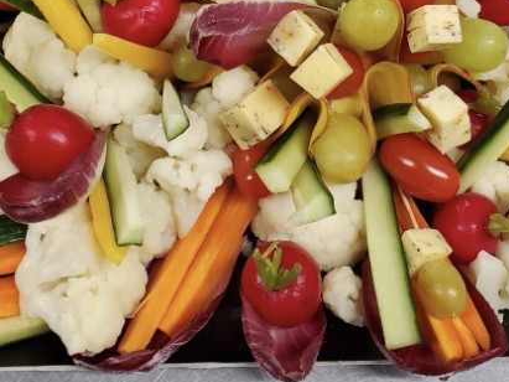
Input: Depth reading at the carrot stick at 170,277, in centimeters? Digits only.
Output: 42.1
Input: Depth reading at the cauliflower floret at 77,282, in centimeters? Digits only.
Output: 41.1
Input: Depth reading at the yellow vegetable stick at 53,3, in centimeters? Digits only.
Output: 42.2
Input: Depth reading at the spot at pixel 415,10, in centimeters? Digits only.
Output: 42.8
